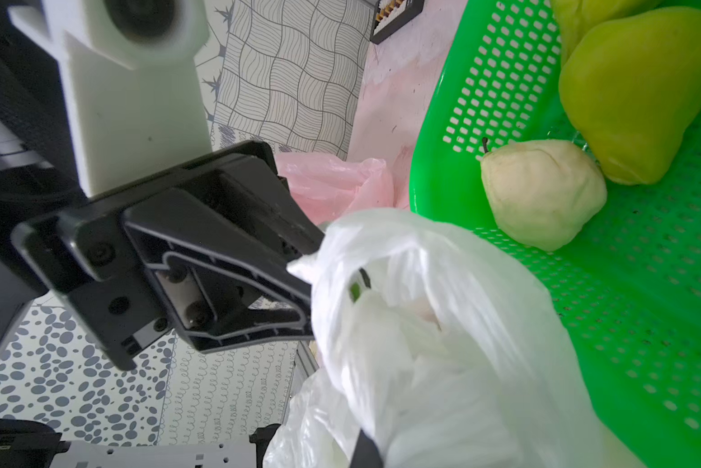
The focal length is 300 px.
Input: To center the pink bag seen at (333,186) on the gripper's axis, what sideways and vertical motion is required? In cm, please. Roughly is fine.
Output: In the gripper frame, pointing the fingers straight at the pink bag seen at (333,186) calls for a shift of 7 cm to the left and 3 cm down.
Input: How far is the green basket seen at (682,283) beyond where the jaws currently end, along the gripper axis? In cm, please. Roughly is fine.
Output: 9 cm ahead.
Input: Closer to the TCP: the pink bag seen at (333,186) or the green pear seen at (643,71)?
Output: The green pear, it's closer.
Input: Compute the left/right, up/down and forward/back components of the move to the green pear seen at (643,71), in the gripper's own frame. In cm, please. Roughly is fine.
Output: Move 13 cm to the right, 9 cm up and 11 cm forward.
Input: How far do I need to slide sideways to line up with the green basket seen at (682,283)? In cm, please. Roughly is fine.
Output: From here, 17 cm to the right.
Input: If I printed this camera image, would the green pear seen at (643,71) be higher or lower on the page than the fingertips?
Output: The green pear seen at (643,71) is higher in the camera image.
